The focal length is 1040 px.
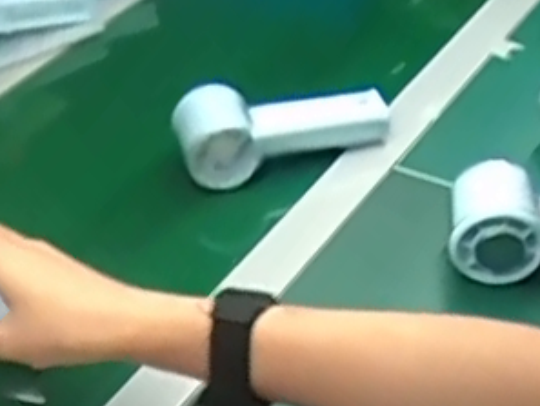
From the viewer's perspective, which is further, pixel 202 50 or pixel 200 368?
pixel 202 50

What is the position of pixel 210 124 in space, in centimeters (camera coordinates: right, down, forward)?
(-4.6, -5.8, 78.0)

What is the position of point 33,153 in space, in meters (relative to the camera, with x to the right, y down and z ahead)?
(-0.275, -0.057, 1.193)

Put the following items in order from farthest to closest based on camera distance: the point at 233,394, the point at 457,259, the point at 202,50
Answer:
the point at 202,50 → the point at 457,259 → the point at 233,394

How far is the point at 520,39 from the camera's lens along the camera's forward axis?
88.7cm

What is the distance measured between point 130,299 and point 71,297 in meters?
0.032

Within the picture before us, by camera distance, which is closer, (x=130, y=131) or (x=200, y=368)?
(x=200, y=368)

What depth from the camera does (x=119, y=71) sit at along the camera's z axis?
1.104 metres

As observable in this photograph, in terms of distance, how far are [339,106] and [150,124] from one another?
41.3 centimetres

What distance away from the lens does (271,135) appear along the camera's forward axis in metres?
0.758

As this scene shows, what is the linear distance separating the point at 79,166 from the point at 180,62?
19.3 centimetres

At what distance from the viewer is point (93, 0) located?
99.4 centimetres

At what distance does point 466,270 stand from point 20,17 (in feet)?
1.730

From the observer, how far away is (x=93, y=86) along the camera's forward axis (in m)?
1.119

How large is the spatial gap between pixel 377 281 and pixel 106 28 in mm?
359

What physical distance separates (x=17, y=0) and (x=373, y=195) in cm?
40.2

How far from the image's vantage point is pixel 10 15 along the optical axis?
3.192 ft

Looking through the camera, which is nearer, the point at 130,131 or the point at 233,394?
the point at 233,394

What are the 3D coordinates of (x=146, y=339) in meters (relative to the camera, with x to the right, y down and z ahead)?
(-0.059, 0.065, 0.491)

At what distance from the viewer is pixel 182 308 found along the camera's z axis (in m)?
0.487

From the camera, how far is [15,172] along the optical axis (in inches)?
47.66

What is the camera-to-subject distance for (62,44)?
3.171 feet

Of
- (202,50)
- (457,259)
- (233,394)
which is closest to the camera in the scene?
(233,394)
